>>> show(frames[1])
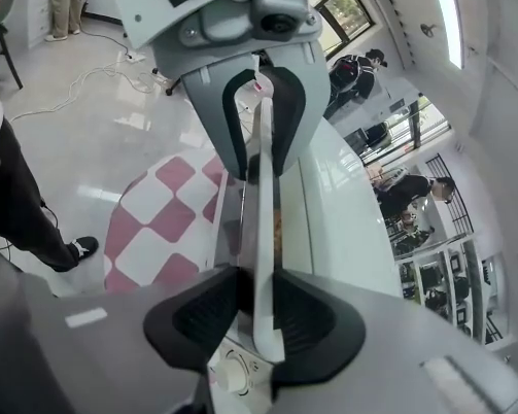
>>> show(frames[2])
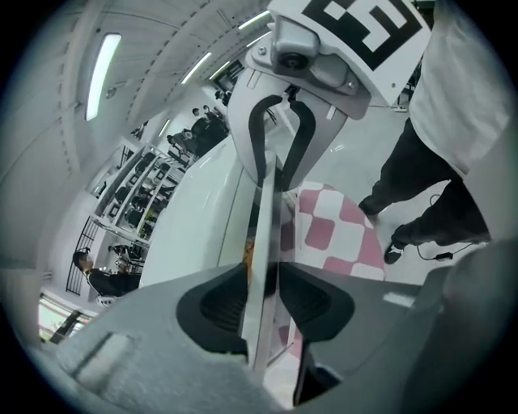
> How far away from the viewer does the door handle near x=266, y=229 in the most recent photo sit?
0.105 m
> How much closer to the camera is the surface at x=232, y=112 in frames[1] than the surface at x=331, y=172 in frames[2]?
1.042 m
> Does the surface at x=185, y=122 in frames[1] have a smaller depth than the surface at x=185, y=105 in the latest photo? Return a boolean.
true
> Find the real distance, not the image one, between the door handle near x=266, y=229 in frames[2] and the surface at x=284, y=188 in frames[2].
0.052 m
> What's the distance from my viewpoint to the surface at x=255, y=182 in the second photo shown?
0.131 m
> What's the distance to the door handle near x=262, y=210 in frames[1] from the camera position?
0.117 m
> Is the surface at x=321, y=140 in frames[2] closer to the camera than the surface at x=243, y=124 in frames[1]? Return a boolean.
true
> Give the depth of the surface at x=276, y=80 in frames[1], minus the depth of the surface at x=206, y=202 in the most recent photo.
-0.033 m
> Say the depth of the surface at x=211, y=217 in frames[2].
0.117 m
